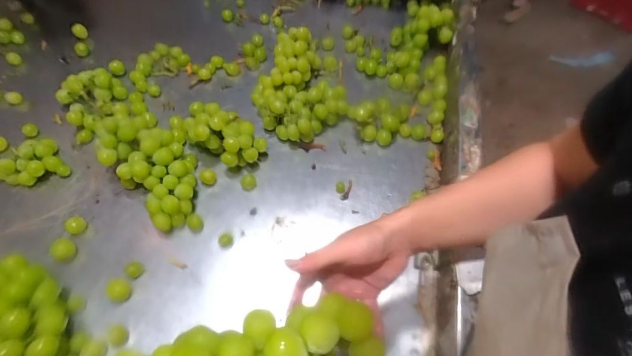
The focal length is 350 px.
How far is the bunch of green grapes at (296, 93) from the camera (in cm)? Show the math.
Opposite edges: (299, 27), (299, 142)
Actual span ≈ 21.8 cm
Span in pixels = 142 - 27 = 115 px
Depth = focal length × actual span / span in pixels = 350 × 21.8 / 115 = 66.3 cm
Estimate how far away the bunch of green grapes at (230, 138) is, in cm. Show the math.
Opposite edges: (189, 106), (264, 154)
Actual span ≈ 14.9 cm
Span in pixels = √((264 - 189)² + (154 - 106)²) = 89 px
Depth = focal length × actual span / span in pixels = 350 × 14.9 / 89 = 58.6 cm
